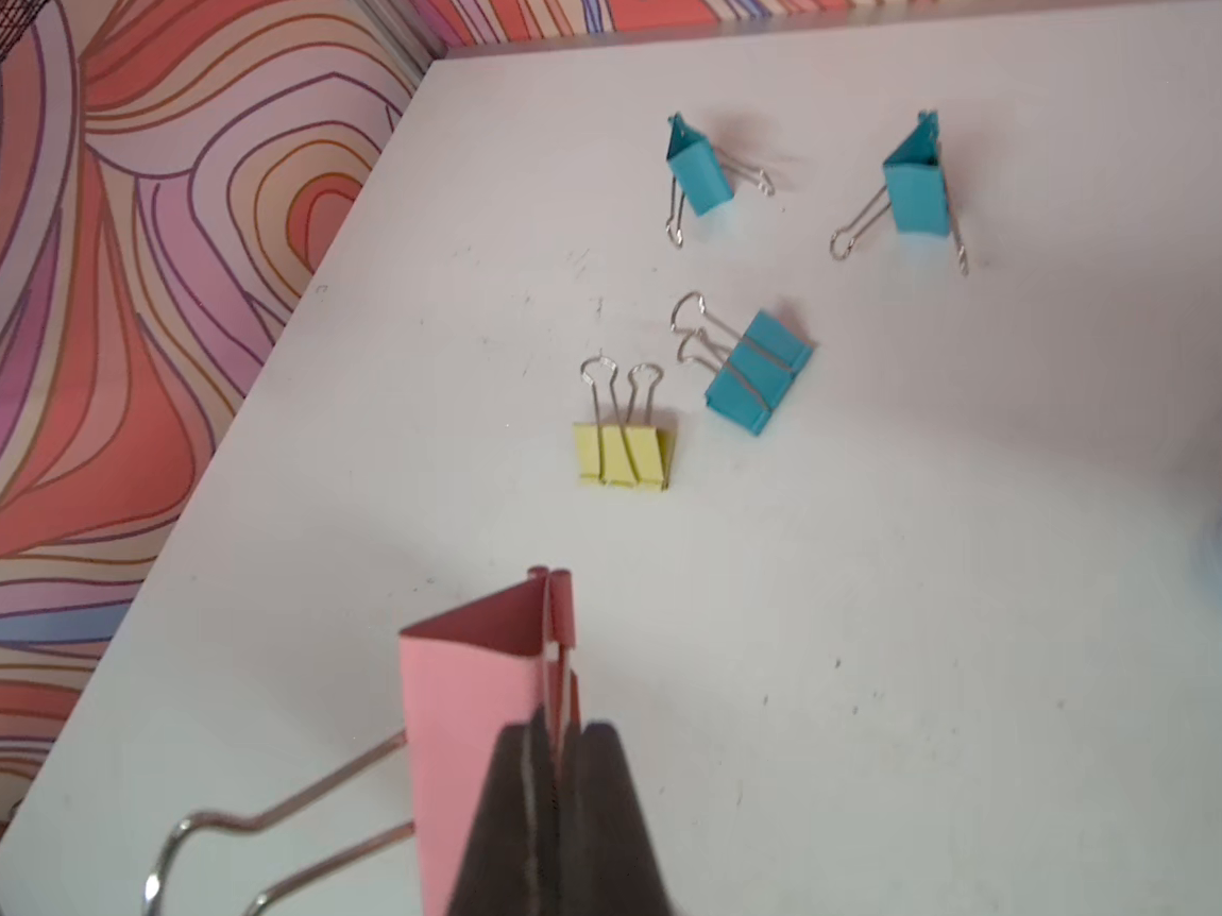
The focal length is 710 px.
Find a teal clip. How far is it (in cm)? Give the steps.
Pixel: (702, 168)
Edge pixels: (670, 121), (717, 205)
Size in the image = sqrt((717 - 670)**2 + (205 - 121)**2) = 96 px
Physical size ~ 5.6 cm
Distance = focal length * physical size / size in the image = 710 * 5.6 / 96 = 41.4 cm
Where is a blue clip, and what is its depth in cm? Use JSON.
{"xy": [766, 358], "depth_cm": 36.7}
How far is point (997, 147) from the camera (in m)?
0.37
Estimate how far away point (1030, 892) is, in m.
0.24
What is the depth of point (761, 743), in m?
0.30
